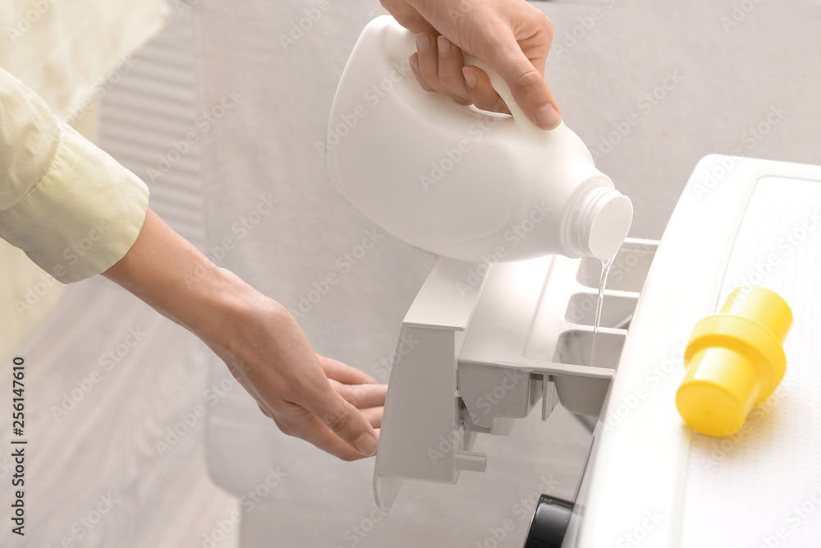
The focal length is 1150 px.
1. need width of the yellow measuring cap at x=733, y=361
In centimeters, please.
6.3 cm
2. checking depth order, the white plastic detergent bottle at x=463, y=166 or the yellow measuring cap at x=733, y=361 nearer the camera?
The yellow measuring cap
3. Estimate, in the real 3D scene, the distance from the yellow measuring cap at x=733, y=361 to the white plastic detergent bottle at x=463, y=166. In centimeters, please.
26.7 cm
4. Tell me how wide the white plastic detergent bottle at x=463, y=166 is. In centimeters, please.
14.6 cm
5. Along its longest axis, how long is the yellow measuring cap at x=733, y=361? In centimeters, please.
10.0 cm
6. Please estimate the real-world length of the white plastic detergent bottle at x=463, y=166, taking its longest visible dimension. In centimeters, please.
24.9 cm
